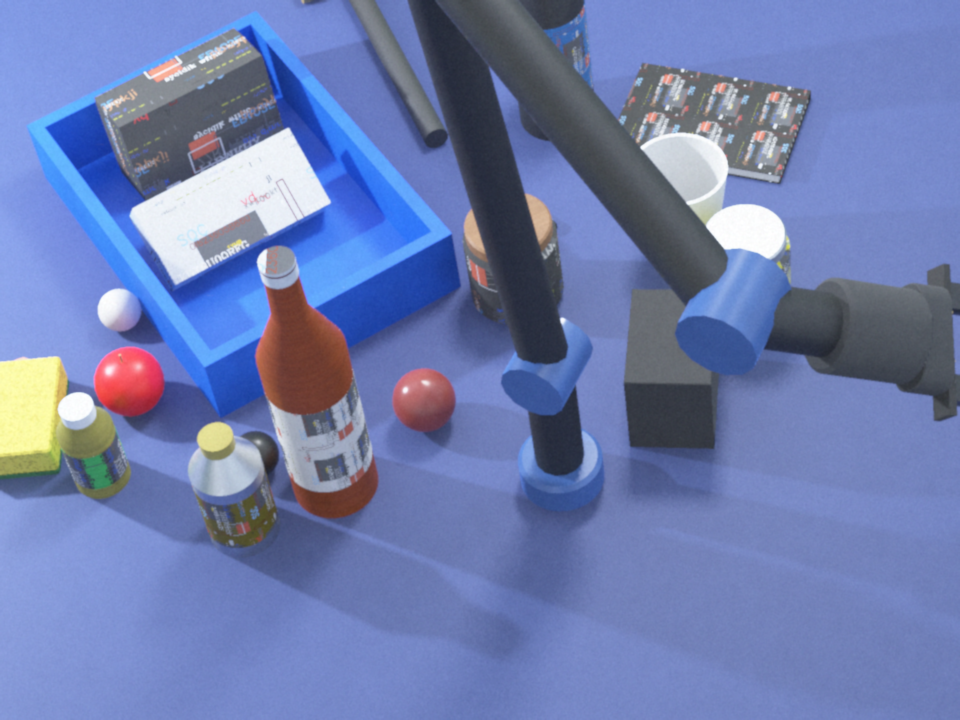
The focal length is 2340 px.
| direct distance the spot at pixel (633, 102)–the bottle seen at (313, 397) (centimetres) | 57 |
| the ball seen at (424, 400) / the box seen at (665, 379) distance (centimetres) | 22 |
| depth reading for the bottle seen at (313, 397) (centimetres) | 192 |
| the box seen at (665, 379) distance from lens (centimetres) | 199 |
| the ball seen at (424, 400) depth estimate (centimetres) | 206 |
| distance from the spot at pixel (715, 405) to the spot at pixel (745, 113) (centimetres) | 37 |
